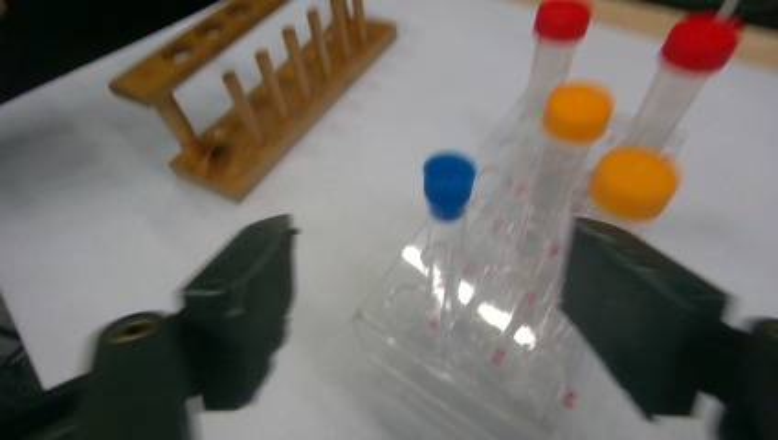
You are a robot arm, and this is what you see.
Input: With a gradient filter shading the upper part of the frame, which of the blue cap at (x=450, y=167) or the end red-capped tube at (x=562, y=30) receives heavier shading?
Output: the end red-capped tube
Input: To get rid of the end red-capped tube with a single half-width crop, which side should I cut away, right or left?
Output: right
